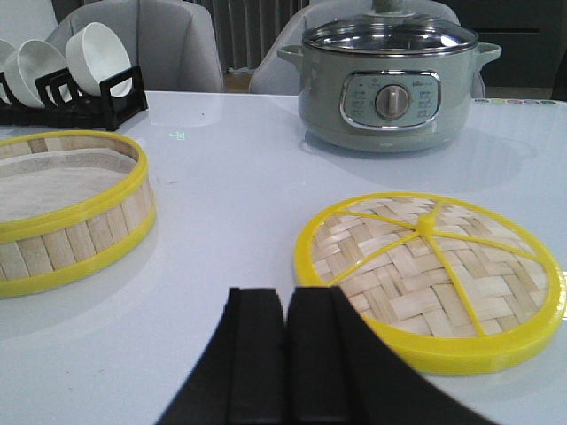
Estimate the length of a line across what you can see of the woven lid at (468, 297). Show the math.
Physical size ≈ 21.3 cm
Opposite edges: (339, 203), (539, 349)
Apparent size = √((539 - 339)² + (349 - 203)²) = 248 px
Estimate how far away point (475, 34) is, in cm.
58.8
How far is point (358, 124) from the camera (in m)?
0.552
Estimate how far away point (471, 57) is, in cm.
55.3
